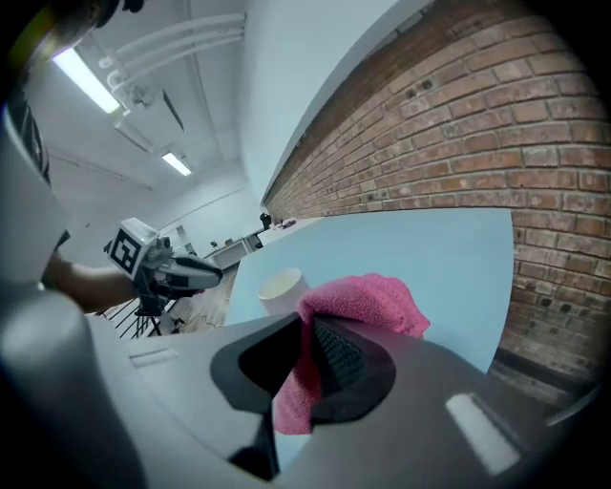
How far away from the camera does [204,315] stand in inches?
82.21

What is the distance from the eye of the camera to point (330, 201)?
1.116 metres

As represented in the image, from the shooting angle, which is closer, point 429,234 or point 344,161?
point 429,234

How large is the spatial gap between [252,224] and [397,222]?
15.156 ft

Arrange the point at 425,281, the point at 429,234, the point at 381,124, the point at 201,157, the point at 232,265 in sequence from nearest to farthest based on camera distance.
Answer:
the point at 425,281 < the point at 429,234 < the point at 381,124 < the point at 201,157 < the point at 232,265

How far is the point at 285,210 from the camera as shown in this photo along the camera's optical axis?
251.1 cm

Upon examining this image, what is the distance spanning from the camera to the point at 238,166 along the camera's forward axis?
4230 millimetres

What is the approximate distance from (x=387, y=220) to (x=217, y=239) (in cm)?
490.3

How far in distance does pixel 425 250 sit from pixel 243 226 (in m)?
4.840

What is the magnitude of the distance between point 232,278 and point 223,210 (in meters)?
2.248

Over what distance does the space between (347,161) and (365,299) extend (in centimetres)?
85.9

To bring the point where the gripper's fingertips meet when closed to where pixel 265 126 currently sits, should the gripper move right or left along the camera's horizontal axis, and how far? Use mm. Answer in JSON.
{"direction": "left", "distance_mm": 426}

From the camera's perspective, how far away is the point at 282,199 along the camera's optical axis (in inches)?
93.18

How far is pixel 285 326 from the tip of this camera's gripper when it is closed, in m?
0.027

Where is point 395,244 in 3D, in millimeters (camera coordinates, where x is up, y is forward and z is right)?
(-5, 363, 238)

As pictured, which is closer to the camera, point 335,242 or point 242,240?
point 335,242

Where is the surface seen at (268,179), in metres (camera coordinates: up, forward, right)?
(0.931, 1.966, -0.584)

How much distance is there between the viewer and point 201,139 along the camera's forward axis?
245.3 centimetres

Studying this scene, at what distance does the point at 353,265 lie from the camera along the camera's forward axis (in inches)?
14.49

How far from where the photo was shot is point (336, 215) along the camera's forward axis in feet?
3.737

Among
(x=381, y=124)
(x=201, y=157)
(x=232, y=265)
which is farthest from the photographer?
(x=232, y=265)

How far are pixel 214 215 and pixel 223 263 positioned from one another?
156.9cm

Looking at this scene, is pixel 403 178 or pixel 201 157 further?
pixel 201 157

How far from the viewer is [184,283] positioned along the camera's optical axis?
0.176m

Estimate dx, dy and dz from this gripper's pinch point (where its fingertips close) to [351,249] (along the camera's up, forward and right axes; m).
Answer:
(0.031, 0.349, 0.145)

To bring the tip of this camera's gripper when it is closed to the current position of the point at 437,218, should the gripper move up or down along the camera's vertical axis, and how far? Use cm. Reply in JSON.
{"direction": "up", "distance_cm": 13.4}

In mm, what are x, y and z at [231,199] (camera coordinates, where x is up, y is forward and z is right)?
(1429, 4277, -2518)
